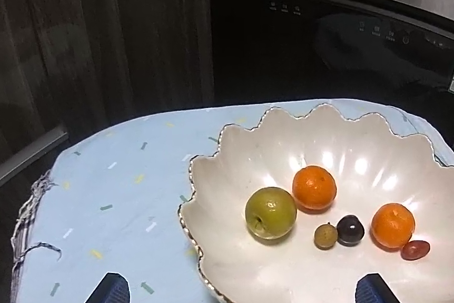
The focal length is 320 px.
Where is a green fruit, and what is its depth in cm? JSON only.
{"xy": [270, 211], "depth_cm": 28.1}
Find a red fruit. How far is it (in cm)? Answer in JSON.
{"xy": [414, 248], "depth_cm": 27.5}
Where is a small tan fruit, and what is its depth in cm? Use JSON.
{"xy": [325, 235], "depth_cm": 28.7}
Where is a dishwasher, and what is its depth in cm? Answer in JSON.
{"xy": [351, 41], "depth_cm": 52.4}
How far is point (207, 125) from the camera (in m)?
0.45
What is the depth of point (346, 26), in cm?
51.0
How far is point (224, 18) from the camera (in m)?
0.66
